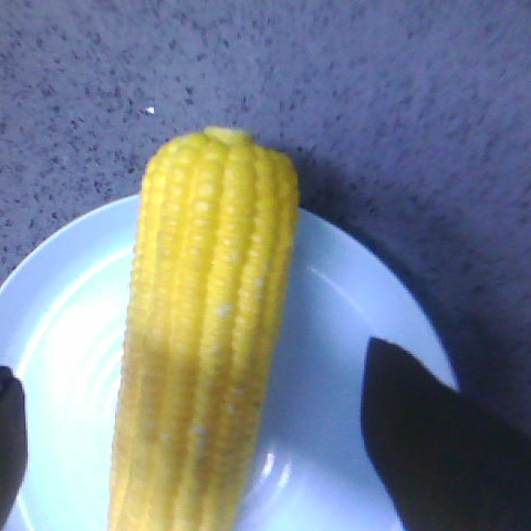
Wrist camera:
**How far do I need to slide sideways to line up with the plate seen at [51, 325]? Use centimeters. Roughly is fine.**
Left by 6cm.

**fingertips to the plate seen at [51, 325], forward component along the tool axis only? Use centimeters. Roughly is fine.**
10cm.

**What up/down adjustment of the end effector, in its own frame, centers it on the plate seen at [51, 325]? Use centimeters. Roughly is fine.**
Down by 3cm.

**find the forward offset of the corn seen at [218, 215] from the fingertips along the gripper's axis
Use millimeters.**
43mm.

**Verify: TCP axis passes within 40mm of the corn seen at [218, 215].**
Yes.

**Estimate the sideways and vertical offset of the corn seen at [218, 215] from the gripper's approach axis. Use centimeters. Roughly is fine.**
Right by 1cm and up by 3cm.

